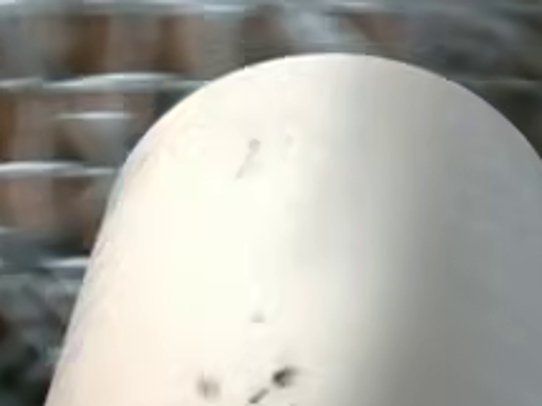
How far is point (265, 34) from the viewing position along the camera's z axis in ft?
1.119

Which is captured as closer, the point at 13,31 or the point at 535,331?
the point at 535,331

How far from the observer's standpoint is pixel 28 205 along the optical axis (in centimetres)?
32.6

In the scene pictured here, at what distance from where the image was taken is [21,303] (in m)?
0.318

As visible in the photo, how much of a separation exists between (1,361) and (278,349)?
0.261 m

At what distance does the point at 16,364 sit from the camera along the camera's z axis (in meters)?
0.315

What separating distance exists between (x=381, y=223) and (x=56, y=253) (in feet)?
0.821

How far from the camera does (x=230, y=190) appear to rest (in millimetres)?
96

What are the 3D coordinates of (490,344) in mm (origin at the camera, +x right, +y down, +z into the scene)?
(23, 15, 86)

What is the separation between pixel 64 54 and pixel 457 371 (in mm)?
288

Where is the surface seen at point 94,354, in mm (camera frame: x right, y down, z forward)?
(-20, 17, 92)

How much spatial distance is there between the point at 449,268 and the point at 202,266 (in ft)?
0.089

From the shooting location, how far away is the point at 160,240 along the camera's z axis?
9.6 cm

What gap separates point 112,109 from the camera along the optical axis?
0.335 meters

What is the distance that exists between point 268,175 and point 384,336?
25 mm

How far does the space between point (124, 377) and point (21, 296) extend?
0.247 m

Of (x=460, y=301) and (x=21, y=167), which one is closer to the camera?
(x=460, y=301)

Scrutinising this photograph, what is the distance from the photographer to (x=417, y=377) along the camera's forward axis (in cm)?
8.1

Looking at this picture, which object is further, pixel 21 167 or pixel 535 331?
pixel 21 167

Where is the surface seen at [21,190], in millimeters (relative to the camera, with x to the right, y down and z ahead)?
(-99, -5, 327)

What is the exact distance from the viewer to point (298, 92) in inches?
4.15
